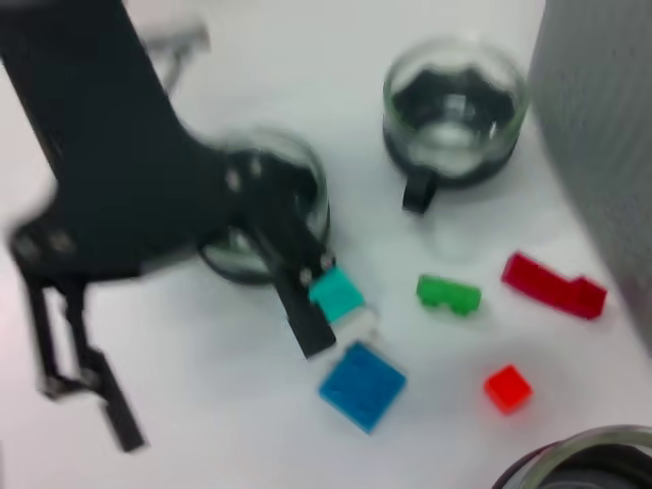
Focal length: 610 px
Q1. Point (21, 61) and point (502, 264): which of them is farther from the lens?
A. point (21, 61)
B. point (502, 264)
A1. B

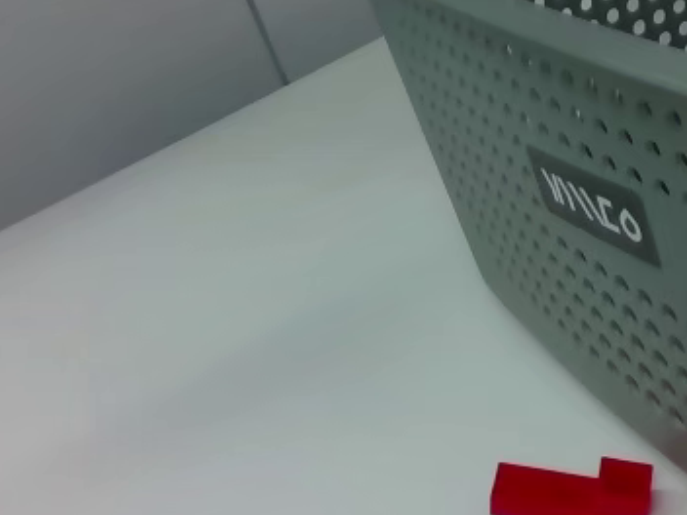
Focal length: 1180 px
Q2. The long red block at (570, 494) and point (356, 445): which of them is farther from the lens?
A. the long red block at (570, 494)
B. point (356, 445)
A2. B

